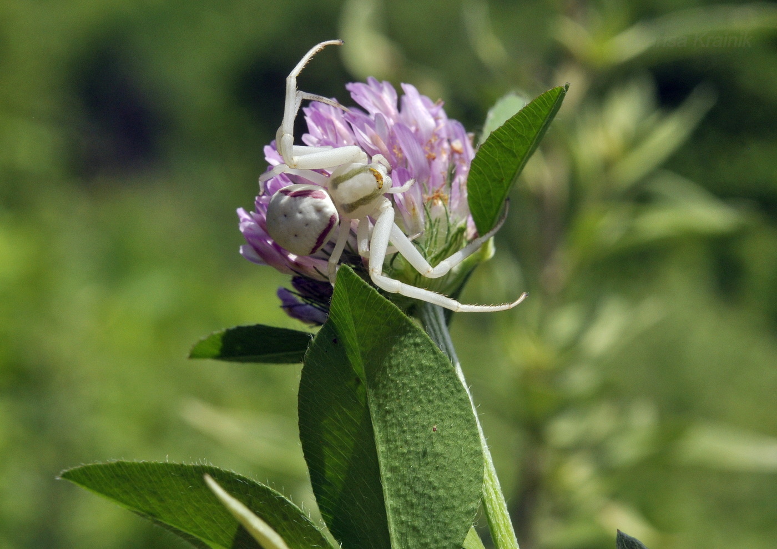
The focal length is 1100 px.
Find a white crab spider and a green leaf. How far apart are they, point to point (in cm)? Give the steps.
White crab spider: pixel (348, 205), depth ≈ 12.0 cm
Green leaf: pixel (507, 157), depth ≈ 11.0 cm
Offset across the image ≈ 1.7 cm
Depth offset = 12.0 − 11.0 = 1.0 cm
Distance = √(offset across the image² + depth offset²) = √(1.7² + 1.0²) = 2.0 cm
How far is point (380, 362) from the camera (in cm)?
9.7
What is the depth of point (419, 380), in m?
0.097
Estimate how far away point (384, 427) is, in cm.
9.9
